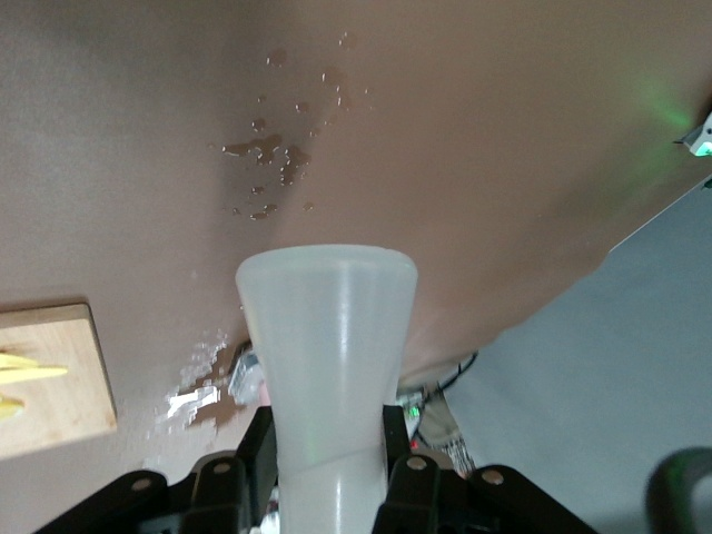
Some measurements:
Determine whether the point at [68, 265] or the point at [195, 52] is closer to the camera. The point at [195, 52], by the look of it.
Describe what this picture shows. A black gripper is around a translucent white, cup-like object above a brownish surface with drops of liquid, with a wooden board holding yellow pieces on the left.
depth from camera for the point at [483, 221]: Around 50.8 centimetres.
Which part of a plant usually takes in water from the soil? The roots
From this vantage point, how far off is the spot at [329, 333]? About 13.8 centimetres from the camera.
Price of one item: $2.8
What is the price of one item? One item costs $2.8.
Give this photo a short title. Gripper at work over a wet surface
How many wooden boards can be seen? There is one wooden board.
